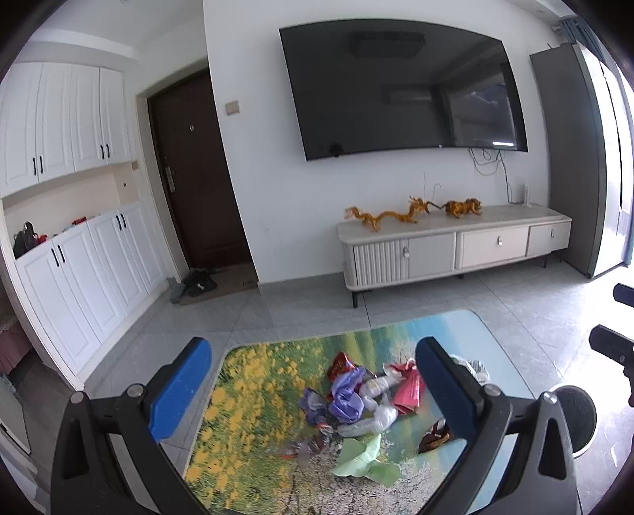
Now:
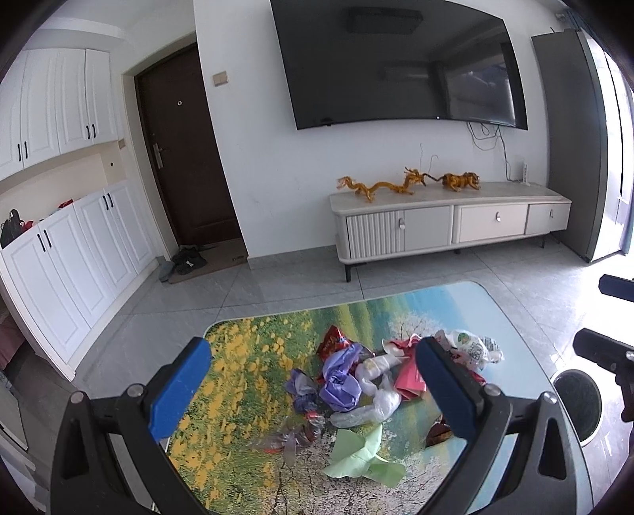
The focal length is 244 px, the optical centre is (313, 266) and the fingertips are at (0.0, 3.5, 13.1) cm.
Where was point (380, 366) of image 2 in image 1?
[380, 386]
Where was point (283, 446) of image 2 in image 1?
[296, 452]
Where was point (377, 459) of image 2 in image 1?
[376, 462]
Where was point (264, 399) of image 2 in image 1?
[280, 414]
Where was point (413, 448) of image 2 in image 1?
[408, 454]
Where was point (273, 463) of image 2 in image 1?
[287, 467]
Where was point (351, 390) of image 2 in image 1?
[355, 405]
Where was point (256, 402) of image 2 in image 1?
[273, 417]
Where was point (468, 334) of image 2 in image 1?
[458, 358]
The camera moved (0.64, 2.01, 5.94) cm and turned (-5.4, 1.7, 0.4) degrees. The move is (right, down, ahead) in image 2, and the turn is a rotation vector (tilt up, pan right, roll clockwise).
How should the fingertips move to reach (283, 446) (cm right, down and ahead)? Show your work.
Match in image 1: (296, 452)
Lens distortion: too large to triangulate
Estimated depth ≈ 23.6 cm
Right of the camera ≈ -3.7 cm
Down from the camera ≈ 21.8 cm
From the fingertips = (right, down, depth) - fingertips = (-3.7, 21.8, 23.6) - (0.0, 3.5, 13.1) = (-3.7, 18.3, 10.5) cm
Between the fingers? no
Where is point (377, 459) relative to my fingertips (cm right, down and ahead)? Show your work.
Match in image 1: (376, 462)
Lens distortion: too large to triangulate
Estimated depth ≈ 18.9 cm
Right of the camera ≈ 6.6 cm
Down from the camera ≈ 20.1 cm
From the fingertips = (right, down, depth) - fingertips = (6.6, 20.1, 18.9) - (0.0, 3.5, 13.1) = (6.6, 16.6, 5.8) cm
Between the fingers? no
